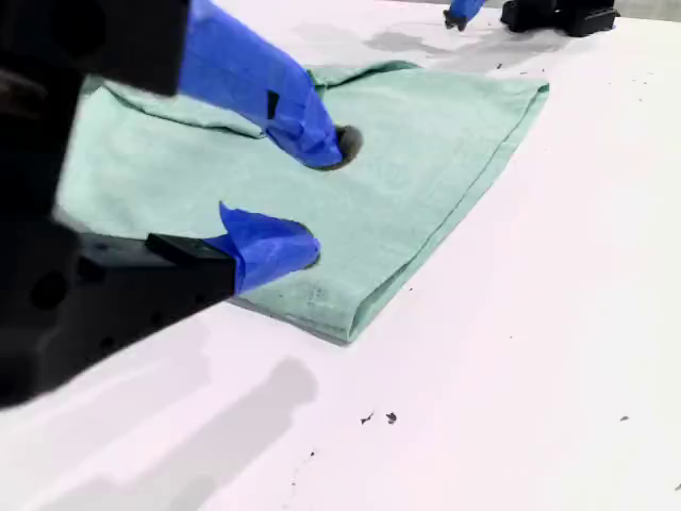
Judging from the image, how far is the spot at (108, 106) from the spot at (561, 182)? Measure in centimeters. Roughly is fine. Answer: Somewhere around 38 centimeters.
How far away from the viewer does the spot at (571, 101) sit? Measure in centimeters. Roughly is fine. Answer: It's roughly 36 centimeters from the lens.
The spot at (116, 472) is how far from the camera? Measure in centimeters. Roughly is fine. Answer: 18 centimeters or so.
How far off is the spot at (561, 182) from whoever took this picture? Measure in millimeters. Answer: 289 millimeters from the camera.
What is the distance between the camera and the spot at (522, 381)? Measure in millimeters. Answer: I'd estimate 193 millimeters.
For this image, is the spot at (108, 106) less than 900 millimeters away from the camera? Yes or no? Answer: Yes.
